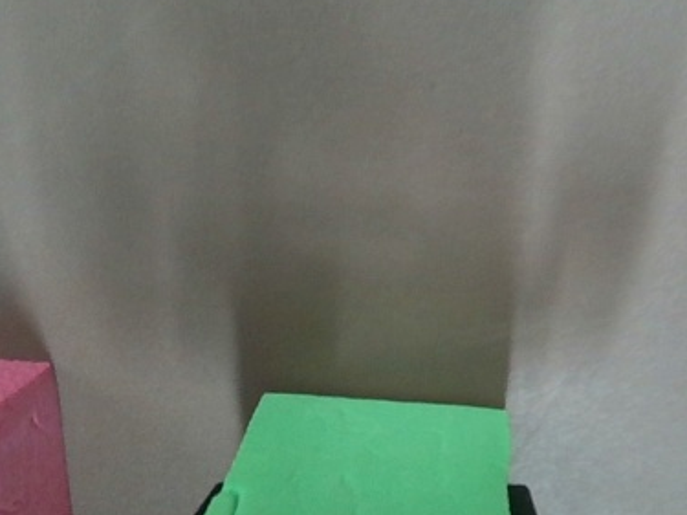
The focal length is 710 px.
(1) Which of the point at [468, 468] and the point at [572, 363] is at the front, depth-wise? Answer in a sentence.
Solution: Of the point at [468, 468] and the point at [572, 363], the one in front from the camera's view is the point at [468, 468].
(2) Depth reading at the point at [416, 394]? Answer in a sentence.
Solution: The point at [416, 394] sits 179 millimetres from the camera.
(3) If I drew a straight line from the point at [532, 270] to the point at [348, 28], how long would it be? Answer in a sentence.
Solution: The straight-line distance between the point at [532, 270] and the point at [348, 28] is 69 millimetres.
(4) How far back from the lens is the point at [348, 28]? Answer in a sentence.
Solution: The point at [348, 28] lies at roughly 158 millimetres from the camera.
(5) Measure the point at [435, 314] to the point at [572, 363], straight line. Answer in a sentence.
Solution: Between the point at [435, 314] and the point at [572, 363], the distance is 36 millimetres.
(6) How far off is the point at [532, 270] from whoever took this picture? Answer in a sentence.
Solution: By my estimate, the point at [532, 270] is 165 millimetres from the camera.
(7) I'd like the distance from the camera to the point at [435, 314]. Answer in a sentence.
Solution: The distance between the lens and the point at [435, 314] is 172 millimetres.
